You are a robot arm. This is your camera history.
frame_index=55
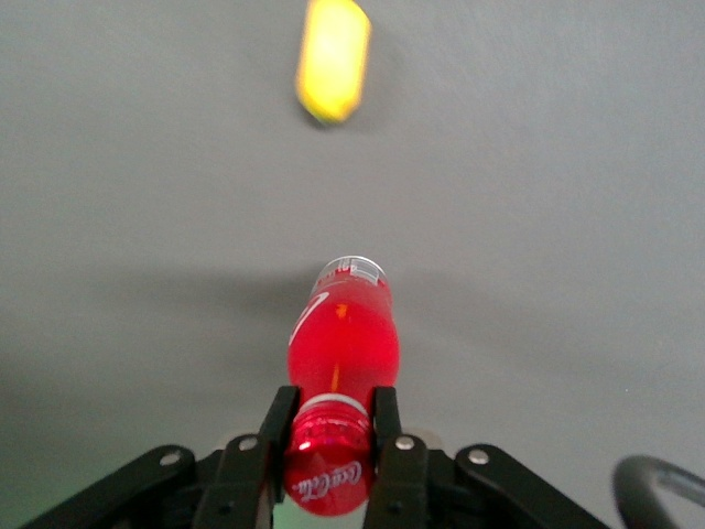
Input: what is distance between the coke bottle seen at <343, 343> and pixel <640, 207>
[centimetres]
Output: 32.6 cm
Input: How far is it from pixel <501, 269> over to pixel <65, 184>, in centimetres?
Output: 38.0 cm
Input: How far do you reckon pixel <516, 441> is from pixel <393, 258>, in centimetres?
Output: 22.6 cm
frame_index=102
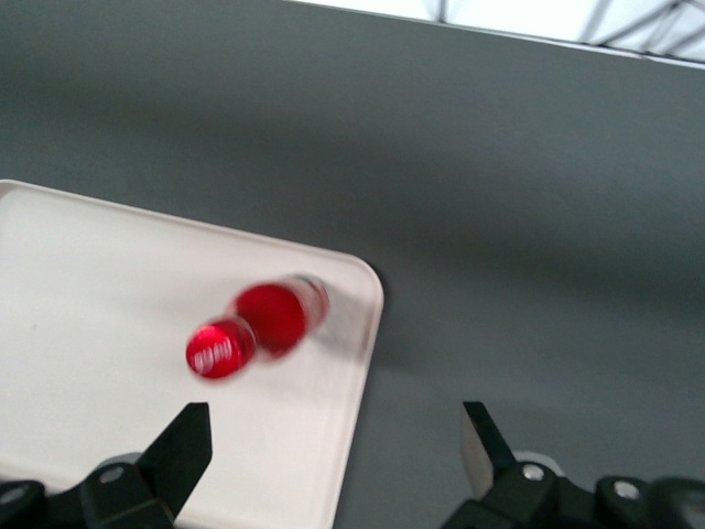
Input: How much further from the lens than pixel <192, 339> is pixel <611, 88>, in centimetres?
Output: 16.0 cm
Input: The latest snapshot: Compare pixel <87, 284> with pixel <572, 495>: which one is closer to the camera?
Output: pixel <572, 495>
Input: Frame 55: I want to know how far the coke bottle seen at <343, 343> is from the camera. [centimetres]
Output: 15.9 cm
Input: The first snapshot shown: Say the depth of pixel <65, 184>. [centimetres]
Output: 35.4 cm
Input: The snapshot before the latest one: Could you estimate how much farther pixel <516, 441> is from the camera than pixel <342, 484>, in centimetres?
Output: 30.5 cm
